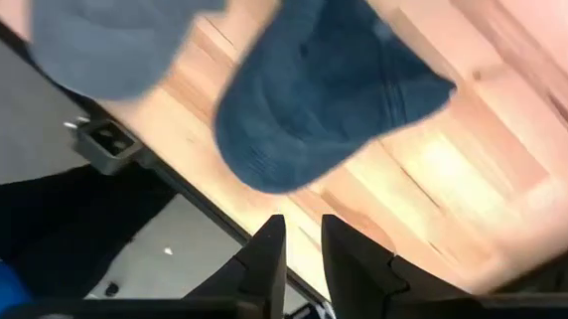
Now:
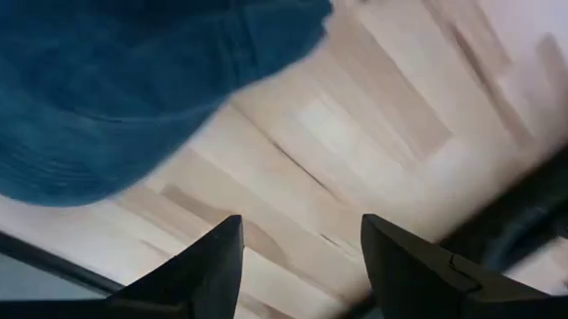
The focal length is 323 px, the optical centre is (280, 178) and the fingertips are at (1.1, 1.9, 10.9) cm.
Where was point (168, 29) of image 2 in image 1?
[354, 95]
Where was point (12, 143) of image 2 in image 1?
[259, 152]
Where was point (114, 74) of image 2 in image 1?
[320, 118]
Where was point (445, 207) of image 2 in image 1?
[542, 235]
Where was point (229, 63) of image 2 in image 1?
[386, 117]
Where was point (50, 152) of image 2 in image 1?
[276, 159]
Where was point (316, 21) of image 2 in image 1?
[444, 92]
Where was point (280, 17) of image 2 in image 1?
[421, 90]
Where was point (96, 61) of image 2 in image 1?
[314, 110]
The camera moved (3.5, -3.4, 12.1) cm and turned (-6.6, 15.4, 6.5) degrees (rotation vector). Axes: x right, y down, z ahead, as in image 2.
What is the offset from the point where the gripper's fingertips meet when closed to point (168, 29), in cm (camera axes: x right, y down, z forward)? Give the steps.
Same point in image 1: (354, 95)
Lens distortion: small
With the camera's turn undone = (354, 95) rotated by (6.6, -15.4, -6.5) degrees = (255, 53)
Disparity in x = 255 - 168 = 87 px
Pixels from centre = 255 - 280 = -25 px
Depth = (focal length * move right - pixels from centre * move ahead) / disparity = (323 * 3.5 - (-25) * 12.1) / 87 = (1130.5 - (-302.5)) / 87 = 1433 / 87 = 16.5 cm
Right of the camera = (x - centre x) * depth / focal length = (168 - 280) * 16.5 / 323 = -5.7 cm
Down from the camera = (y - centre y) * depth / focal length = (29 - 178) * 16.5 / 323 = -7.6 cm
Offset = (right, down, depth) - fingertips = (-5.7, -7.6, 16.5) - (1.1, 1.9, 10.9) = (-6.8, -9.5, 5.6) cm
Between the fingers? no
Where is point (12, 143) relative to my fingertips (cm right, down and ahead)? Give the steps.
Same point in image 1: (259, 152)
Lens distortion: small
With the camera's turn undone = (259, 152) rotated by (6.6, -15.4, -6.5) degrees = (162, 119)
Disparity in x = 162 - 12 = 150 px
Pixels from centre = 162 - 280 = -118 px
Depth = (focal length * move right - pixels from centre * move ahead) / disparity = (323 * 3.5 - (-118) * 12.1) / 150 = (1130.5 - (-1427.8)) / 150 = 2558.3 / 150 = 17.1 cm
Right of the camera ~ -14.4 cm
Down from the camera ~ -1.9 cm
Offset = (right, down, depth) - fingertips = (-14.4, -1.9, 17.1) - (1.1, 1.9, 10.9) = (-15.5, -3.8, 6.2) cm
Between the fingers? no
